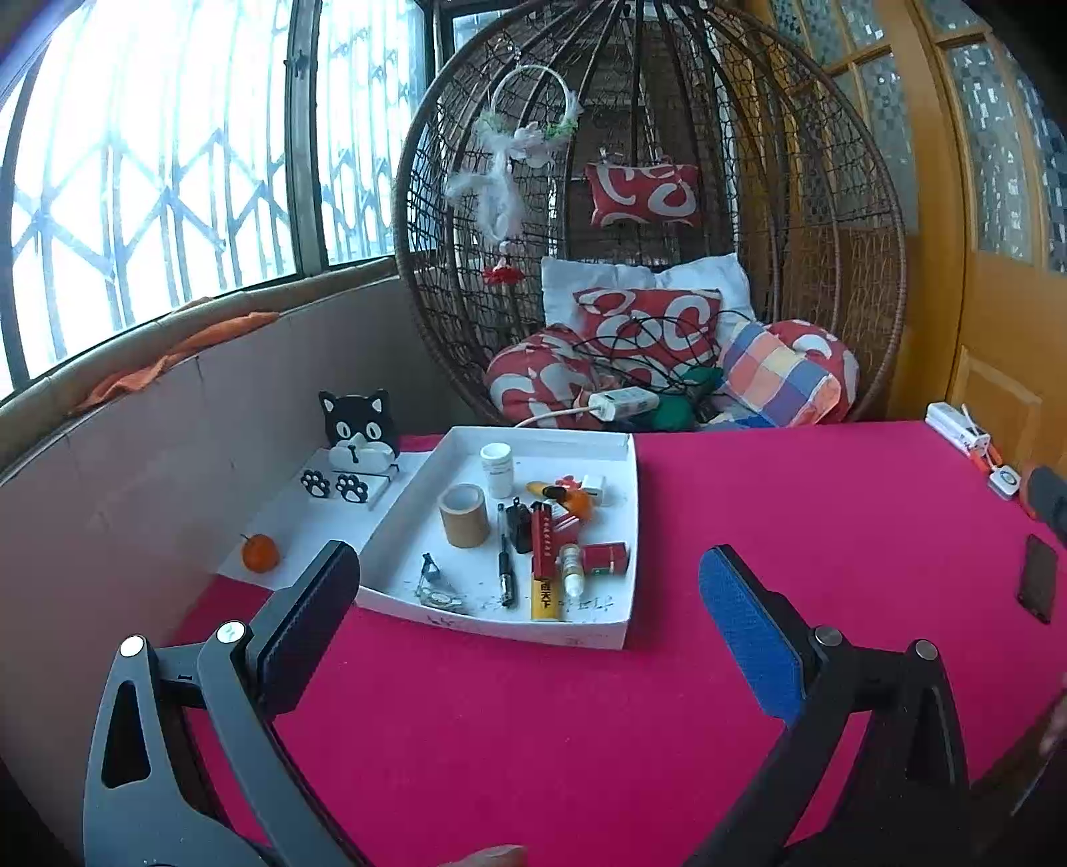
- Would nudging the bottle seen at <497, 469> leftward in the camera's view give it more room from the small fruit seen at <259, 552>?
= no
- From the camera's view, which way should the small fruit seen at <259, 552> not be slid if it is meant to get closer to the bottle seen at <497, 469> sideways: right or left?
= left
